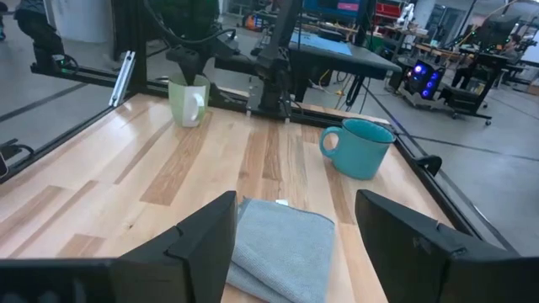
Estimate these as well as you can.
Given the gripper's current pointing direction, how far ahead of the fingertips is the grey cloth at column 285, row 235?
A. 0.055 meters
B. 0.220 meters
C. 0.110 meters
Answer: B
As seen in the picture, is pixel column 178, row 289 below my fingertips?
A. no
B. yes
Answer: B
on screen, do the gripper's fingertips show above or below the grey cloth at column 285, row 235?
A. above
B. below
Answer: A
